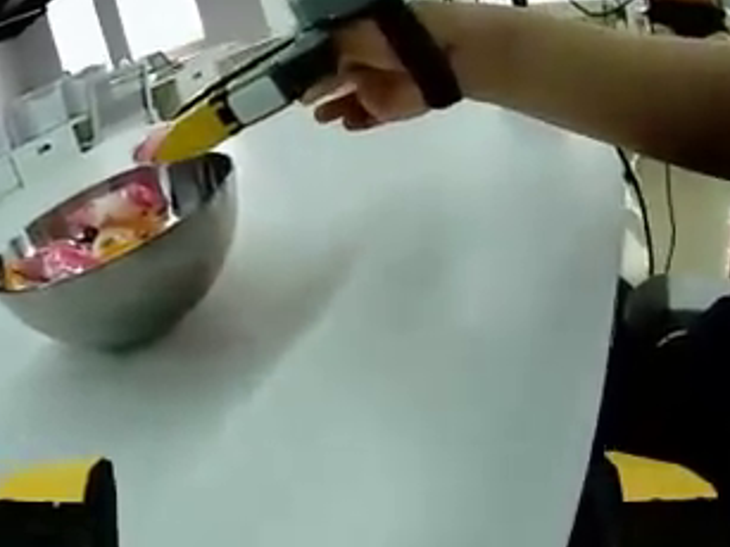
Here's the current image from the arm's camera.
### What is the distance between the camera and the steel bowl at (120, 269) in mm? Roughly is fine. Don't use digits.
two hundred forty-four millimetres

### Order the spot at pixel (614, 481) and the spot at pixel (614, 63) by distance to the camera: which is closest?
the spot at pixel (614, 481)

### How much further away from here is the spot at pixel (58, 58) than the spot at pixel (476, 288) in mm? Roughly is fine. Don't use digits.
four thousand nine hundred six millimetres

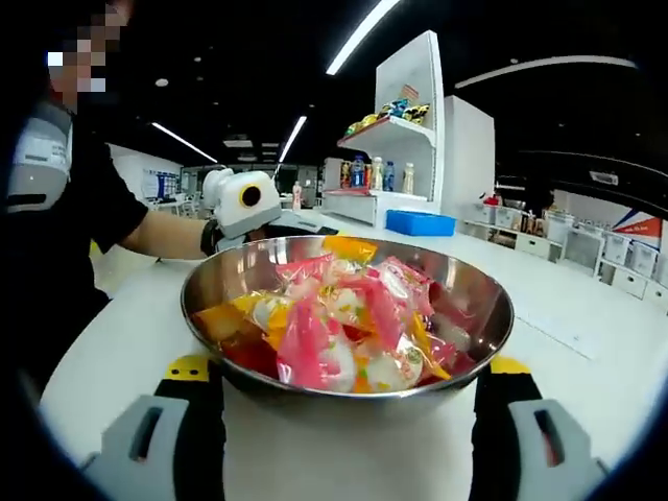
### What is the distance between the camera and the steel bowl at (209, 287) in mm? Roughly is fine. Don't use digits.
one hundred twenty-six millimetres

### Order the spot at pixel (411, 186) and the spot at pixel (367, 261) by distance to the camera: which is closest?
the spot at pixel (367, 261)

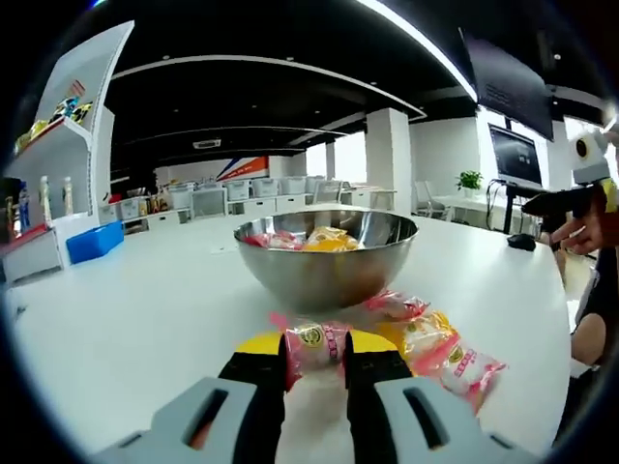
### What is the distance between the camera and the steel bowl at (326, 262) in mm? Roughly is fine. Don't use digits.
one hundred thirty-six millimetres

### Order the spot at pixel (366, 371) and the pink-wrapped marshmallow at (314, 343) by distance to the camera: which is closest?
the spot at pixel (366, 371)

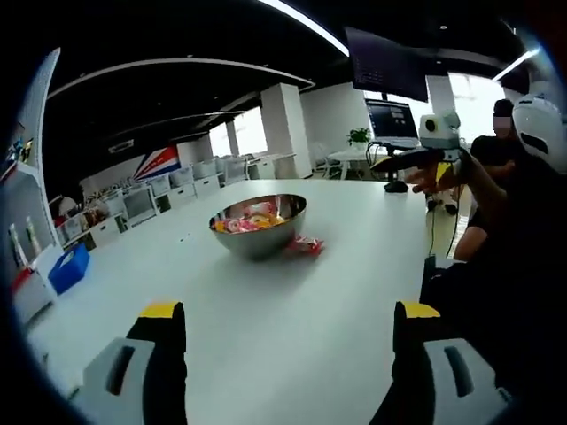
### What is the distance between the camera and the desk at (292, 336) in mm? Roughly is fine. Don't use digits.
one hundred ninety millimetres

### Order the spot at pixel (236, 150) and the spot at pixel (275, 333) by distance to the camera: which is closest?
the spot at pixel (275, 333)

